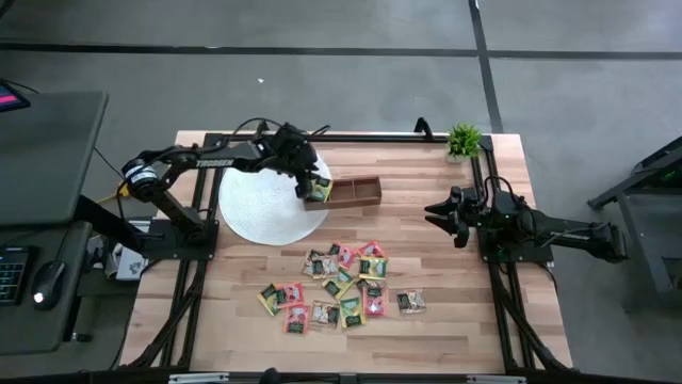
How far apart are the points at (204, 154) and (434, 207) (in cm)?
59.3
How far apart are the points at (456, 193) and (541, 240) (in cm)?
25.6
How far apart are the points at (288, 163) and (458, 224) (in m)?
0.469
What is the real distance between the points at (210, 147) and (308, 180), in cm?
28.0
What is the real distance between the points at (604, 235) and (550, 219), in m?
0.123
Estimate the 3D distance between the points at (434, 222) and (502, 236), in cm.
19.3
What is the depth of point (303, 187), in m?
0.939
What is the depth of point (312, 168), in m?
1.045
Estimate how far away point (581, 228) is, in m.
0.835
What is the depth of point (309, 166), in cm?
103.8
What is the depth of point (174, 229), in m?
0.954
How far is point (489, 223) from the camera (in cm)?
86.6
